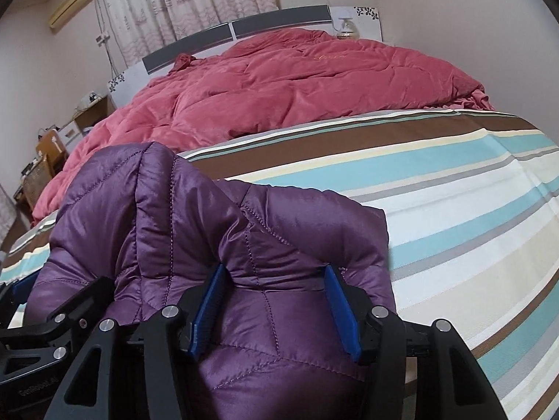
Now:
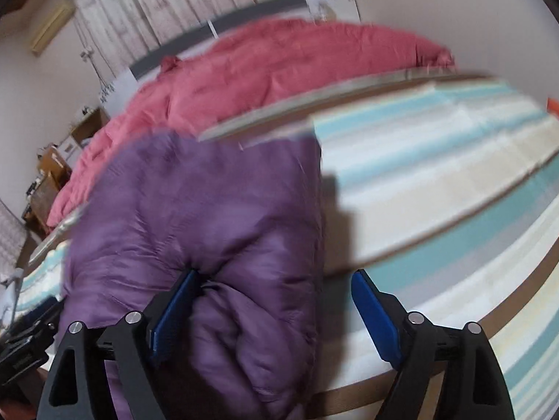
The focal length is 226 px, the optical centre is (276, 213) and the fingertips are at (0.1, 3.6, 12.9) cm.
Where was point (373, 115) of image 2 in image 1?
[427, 157]
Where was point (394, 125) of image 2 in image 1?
[451, 177]
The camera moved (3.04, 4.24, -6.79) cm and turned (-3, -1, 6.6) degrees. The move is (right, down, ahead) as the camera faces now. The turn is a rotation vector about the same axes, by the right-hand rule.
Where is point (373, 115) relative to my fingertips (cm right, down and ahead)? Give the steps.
Same point in image 1: (427, 157)
Lens distortion: too large to triangulate
Estimated depth: about 25.6 cm
Right of the camera: about 12.8 cm
Down from the camera: about -12.8 cm
From the fingertips = (right, down, depth) - fingertips = (12.8, -12.8, 25.6) - (0.1, 3.6, 12.9) = (12.7, -16.4, 12.7) cm
Would closing now pinch that exact spot? no
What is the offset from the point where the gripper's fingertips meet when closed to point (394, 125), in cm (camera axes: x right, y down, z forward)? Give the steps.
Same point in image 1: (451, 177)
Lens distortion: too large to triangulate
Estimated depth: about 23.2 cm
Right of the camera: about 14.3 cm
Down from the camera: about -10.6 cm
From the fingertips = (right, down, depth) - fingertips = (14.3, -10.6, 23.2) - (0.1, 3.6, 12.9) = (14.2, -14.2, 10.3) cm
Would closing now pinch that exact spot? no
